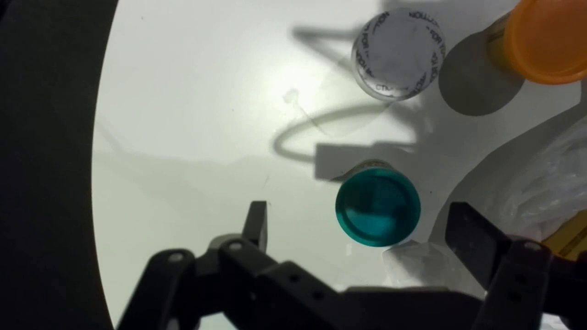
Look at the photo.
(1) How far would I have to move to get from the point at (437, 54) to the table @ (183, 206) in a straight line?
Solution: 0.238 m
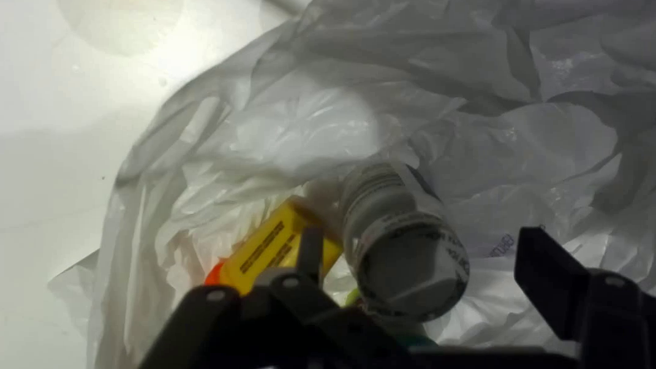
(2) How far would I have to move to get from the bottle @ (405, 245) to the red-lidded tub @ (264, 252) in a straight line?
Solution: 0.076 m
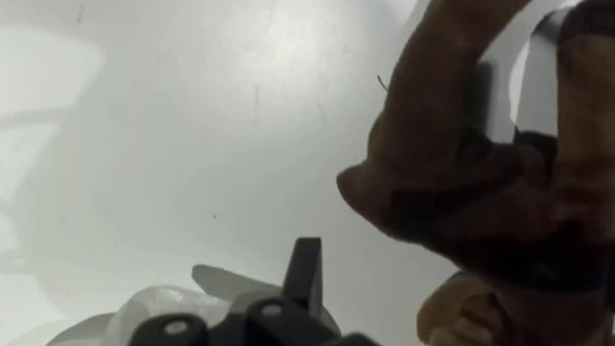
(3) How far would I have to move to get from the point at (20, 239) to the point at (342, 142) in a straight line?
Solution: 0.201 m
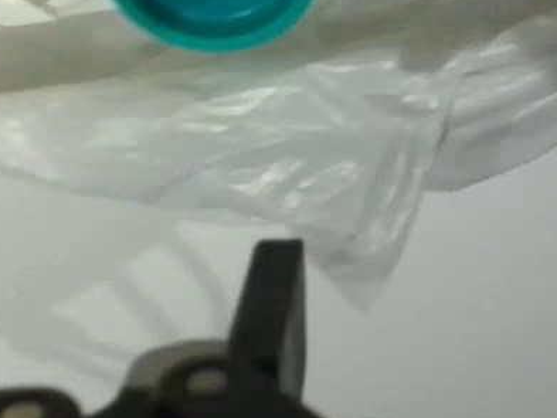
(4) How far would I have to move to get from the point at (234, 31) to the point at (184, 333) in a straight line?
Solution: 0.182 m
